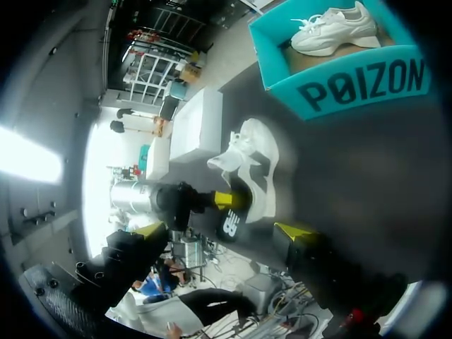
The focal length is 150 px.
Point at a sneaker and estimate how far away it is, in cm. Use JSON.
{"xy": [251, 155], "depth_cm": 36.2}
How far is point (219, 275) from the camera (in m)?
1.698
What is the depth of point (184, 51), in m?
2.532
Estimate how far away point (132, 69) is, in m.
2.937
